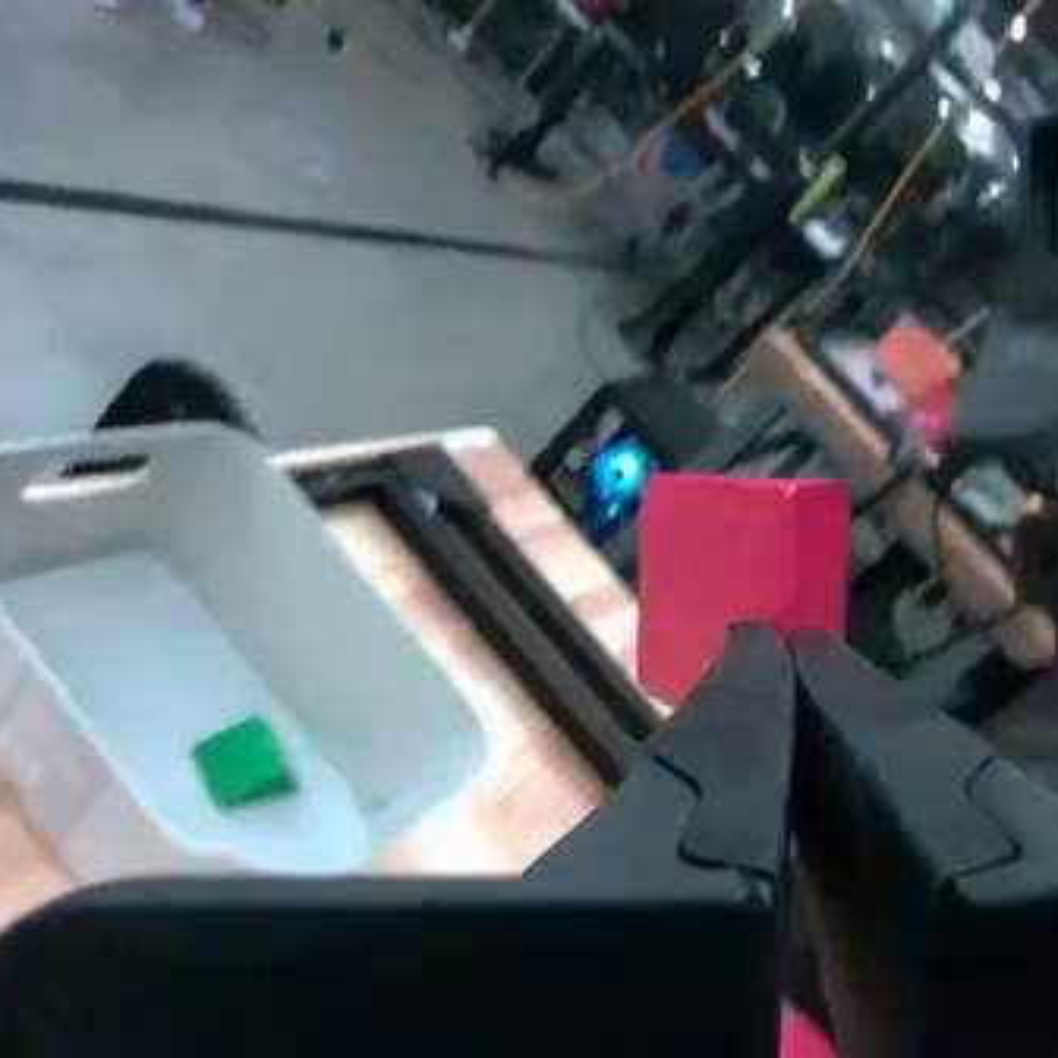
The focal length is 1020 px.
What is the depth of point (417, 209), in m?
3.497
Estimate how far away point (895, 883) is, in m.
0.066
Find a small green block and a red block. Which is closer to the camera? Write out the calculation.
Small green block: at (244, 769), depth: about 42.5 cm
Red block: at (741, 536), depth: about 11.3 cm
Depths: 11.3 < 42.5
Answer: red block
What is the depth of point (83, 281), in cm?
199.5
